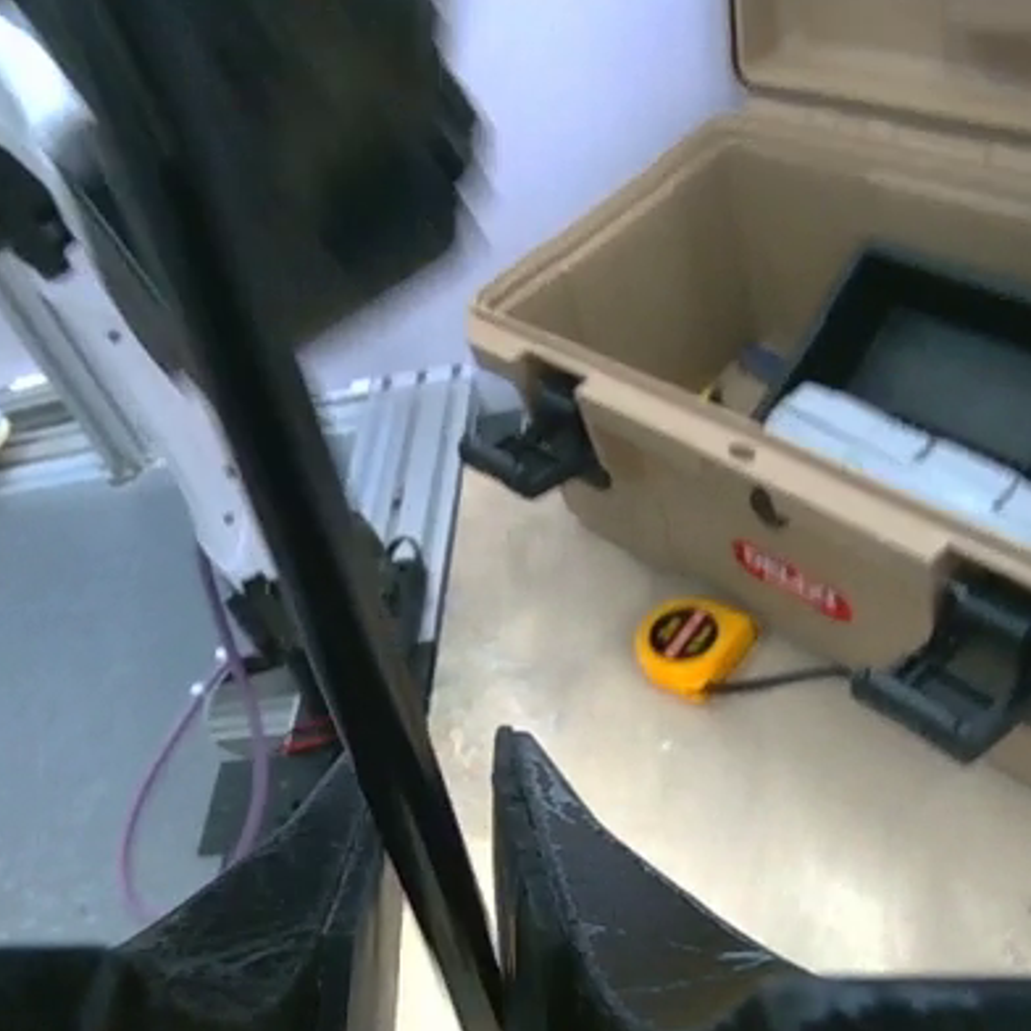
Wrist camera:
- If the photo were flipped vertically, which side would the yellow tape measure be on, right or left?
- right
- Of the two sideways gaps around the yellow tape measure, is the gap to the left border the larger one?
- yes
